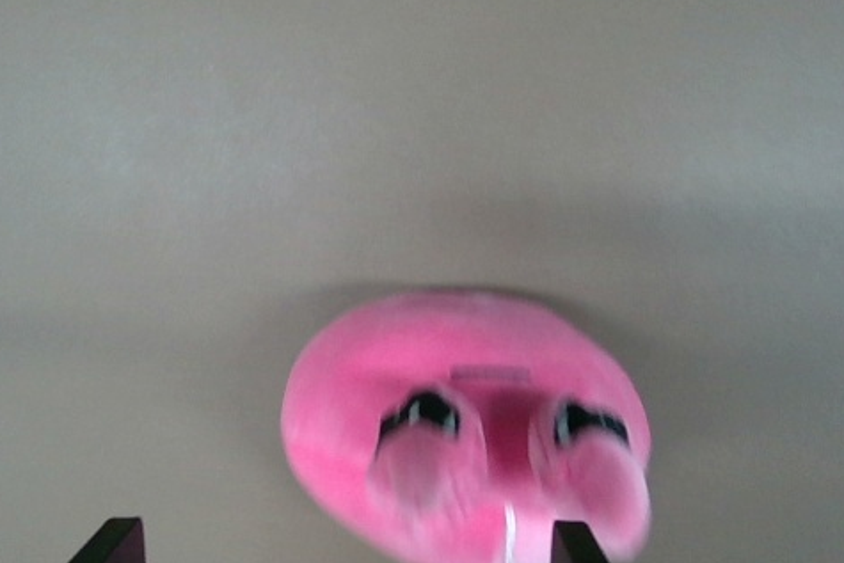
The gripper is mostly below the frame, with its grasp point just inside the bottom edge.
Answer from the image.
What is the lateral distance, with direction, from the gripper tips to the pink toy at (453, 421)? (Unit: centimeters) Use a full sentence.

Seen from the wrist camera, the pink toy at (453, 421) is offset from the fingertips by 3.5 cm to the right.

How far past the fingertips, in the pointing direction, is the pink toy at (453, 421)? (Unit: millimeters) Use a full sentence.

Depth-wise, along the approach, the pink toy at (453, 421) lies in front of the fingers by 112 mm.

